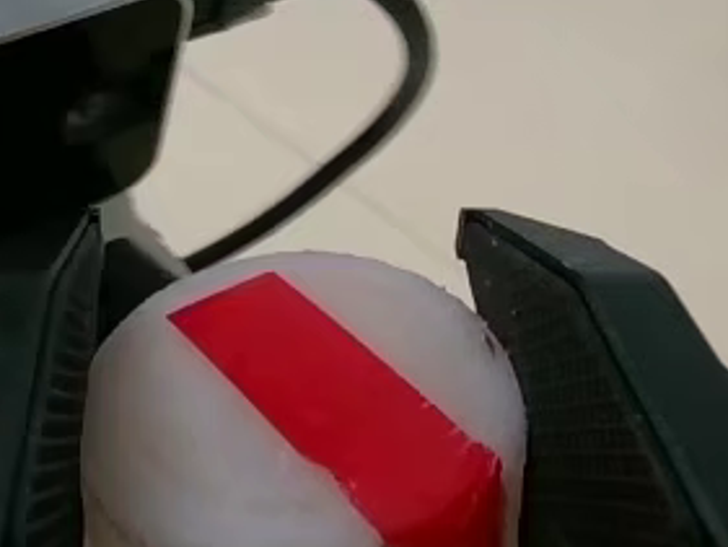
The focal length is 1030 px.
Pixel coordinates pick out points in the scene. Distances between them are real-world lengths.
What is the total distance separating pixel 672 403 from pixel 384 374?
24 millimetres

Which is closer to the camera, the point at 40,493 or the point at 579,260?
the point at 40,493

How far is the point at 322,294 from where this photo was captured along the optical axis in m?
0.094

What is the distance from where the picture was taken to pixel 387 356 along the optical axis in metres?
0.089

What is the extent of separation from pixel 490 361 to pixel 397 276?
0.039 feet

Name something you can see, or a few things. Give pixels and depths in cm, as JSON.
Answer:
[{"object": "white cap", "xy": [291, 519], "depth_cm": 7.8}]

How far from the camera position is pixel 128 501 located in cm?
8.3

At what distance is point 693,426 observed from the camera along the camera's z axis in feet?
0.230

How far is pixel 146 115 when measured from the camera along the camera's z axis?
13.5 cm

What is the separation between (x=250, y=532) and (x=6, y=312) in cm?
2.4

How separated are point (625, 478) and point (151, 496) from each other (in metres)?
0.035

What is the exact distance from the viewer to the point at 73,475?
0.267ft

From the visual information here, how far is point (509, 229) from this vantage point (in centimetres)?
9.6

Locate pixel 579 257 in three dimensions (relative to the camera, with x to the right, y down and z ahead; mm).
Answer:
(17, -1, 87)

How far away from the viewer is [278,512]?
7.9 cm

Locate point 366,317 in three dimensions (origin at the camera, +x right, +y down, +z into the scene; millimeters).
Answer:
(0, 4, 93)
